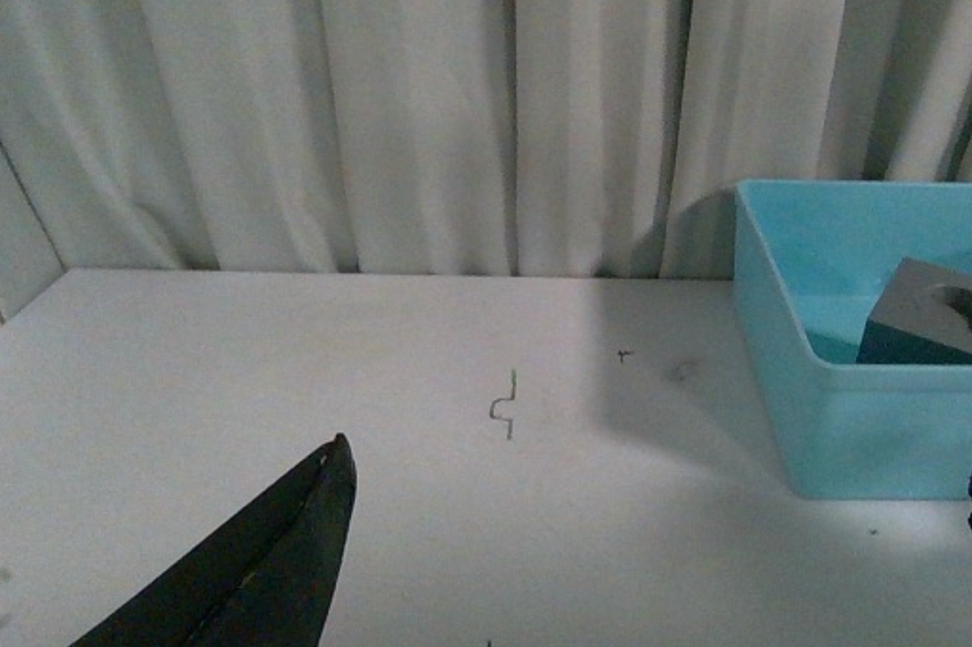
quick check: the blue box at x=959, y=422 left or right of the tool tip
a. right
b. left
a. right
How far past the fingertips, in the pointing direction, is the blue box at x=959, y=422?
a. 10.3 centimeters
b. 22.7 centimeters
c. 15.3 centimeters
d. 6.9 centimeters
b. 22.7 centimeters
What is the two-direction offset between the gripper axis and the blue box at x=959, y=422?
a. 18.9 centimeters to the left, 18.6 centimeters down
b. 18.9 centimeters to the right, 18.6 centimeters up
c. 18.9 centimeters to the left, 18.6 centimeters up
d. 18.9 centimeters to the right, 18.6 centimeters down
d. 18.9 centimeters to the right, 18.6 centimeters down
